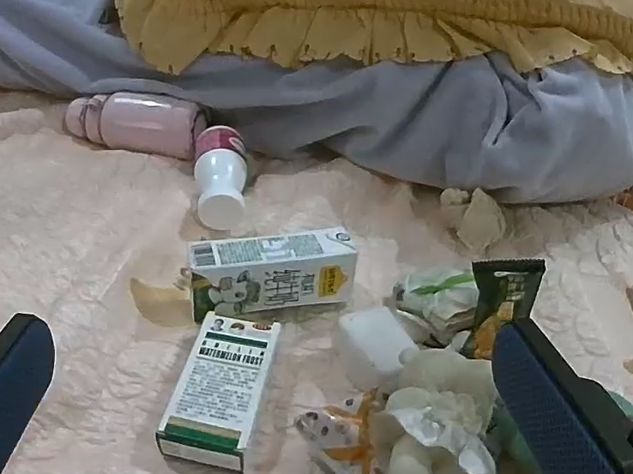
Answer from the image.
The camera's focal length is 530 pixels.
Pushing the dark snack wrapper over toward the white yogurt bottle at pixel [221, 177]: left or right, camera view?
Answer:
Left
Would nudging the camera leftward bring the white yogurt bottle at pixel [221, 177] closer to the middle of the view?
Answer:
Yes
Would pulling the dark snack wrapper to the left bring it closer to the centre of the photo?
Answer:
Yes
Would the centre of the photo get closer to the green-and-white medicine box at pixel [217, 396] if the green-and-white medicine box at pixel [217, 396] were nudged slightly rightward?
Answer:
Yes
